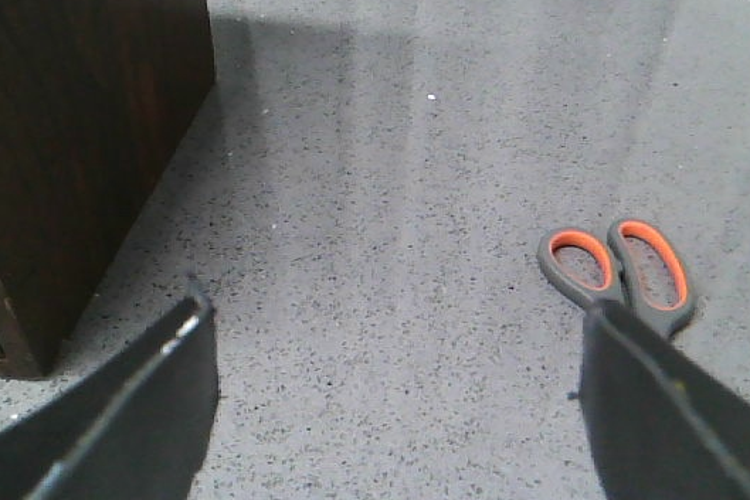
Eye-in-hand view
Q: left or right of the jaws: the scissors
Options: right | left
A: right
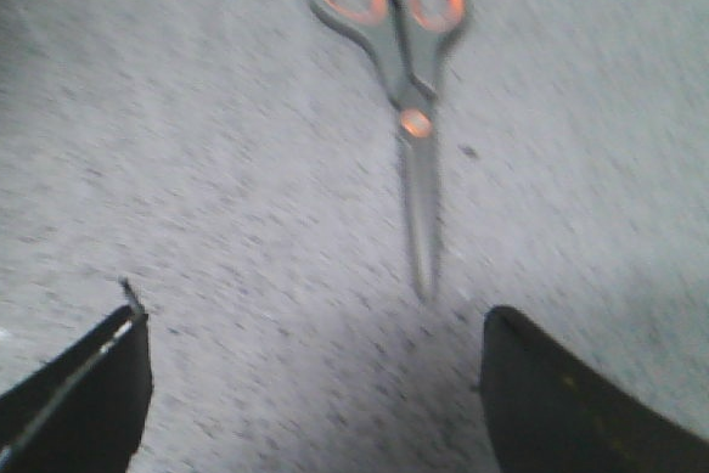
Q: left or right of the jaws: the scissors
Options: left | right
A: right
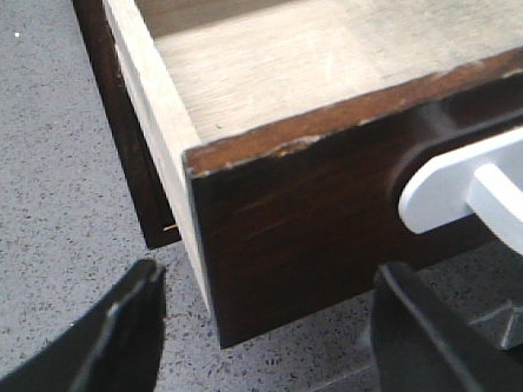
Q: left or right of the jaws: the drawer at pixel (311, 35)
Options: right | left
A: right
